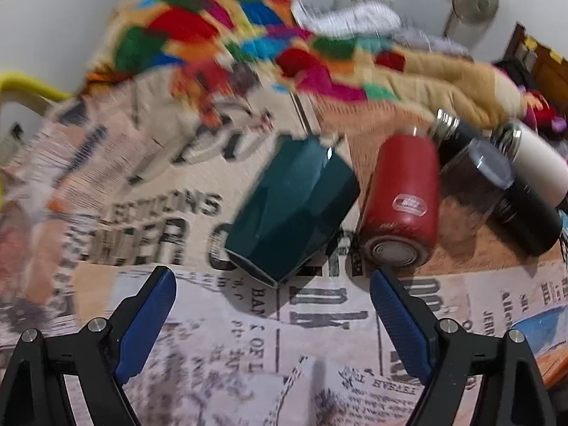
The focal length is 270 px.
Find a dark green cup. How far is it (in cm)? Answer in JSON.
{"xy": [299, 200], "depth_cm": 15.8}
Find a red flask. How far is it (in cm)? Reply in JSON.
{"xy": [399, 224], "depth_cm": 15.8}
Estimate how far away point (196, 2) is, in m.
0.551
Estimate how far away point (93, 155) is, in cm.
36.9
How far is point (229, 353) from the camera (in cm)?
15.6
